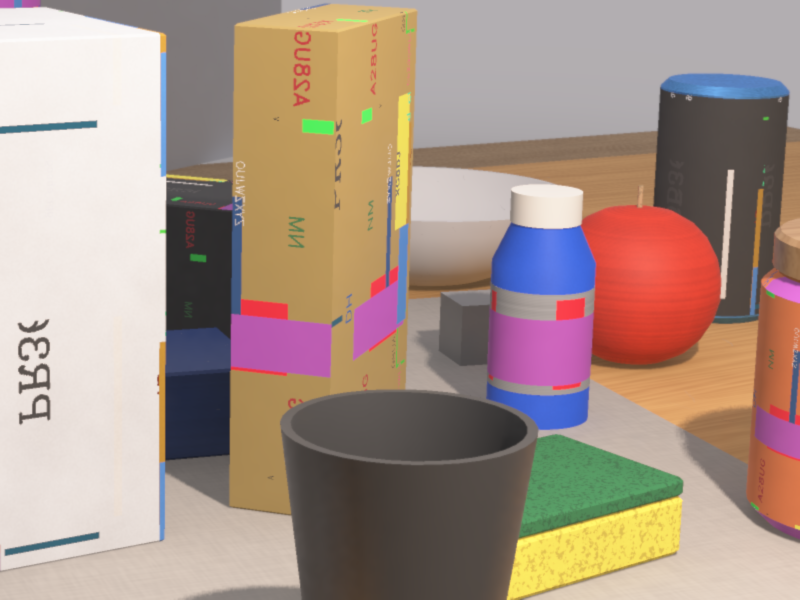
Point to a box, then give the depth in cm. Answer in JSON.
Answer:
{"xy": [316, 222], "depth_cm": 71.3}

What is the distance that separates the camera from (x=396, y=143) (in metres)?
0.77

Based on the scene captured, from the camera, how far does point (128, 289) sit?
68.3 centimetres

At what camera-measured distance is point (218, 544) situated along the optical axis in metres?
0.71

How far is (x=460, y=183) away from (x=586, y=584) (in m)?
0.55

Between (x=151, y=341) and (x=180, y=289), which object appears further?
(x=180, y=289)

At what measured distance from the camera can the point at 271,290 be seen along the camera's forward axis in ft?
2.37

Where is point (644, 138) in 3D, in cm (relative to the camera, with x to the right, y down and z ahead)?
(78.7, -52.0, 658.6)

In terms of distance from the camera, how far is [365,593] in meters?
0.56

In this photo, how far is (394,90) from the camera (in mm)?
763

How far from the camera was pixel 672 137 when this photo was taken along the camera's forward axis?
1.04m

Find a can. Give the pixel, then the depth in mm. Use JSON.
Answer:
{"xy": [726, 174], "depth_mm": 1031}

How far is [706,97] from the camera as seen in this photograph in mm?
1025

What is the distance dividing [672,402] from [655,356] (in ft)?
0.15

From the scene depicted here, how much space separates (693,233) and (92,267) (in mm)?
364

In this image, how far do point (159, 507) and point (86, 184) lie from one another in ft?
0.39

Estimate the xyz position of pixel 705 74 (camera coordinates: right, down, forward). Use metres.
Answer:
(0.161, -0.119, 1.076)

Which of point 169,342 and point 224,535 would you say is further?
point 169,342
